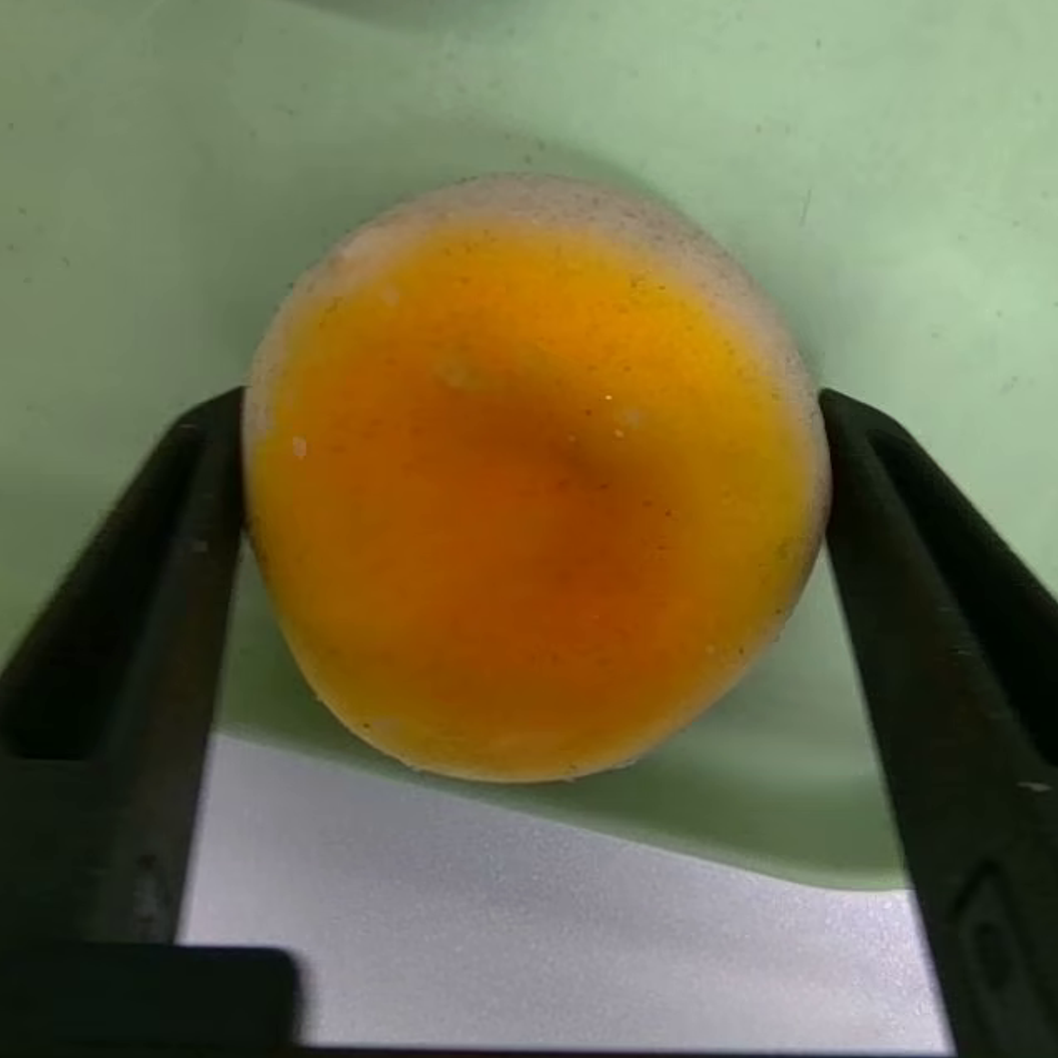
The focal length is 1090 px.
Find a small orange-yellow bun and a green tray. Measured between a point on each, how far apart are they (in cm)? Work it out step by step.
Small orange-yellow bun: at (539, 474), depth ≈ 10.3 cm
Green tray: at (1035, 105), depth ≈ 12.5 cm
Gap across the image ≈ 7.4 cm
Depth gap = 12.5 - 10.3 = 2.2 cm
Total distance = √(gap across the image² + depth gap²) = √(7.4² + 2.2²) = 7.7 cm
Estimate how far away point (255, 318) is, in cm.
13.3
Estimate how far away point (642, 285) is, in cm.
10.5
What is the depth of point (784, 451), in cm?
10.8
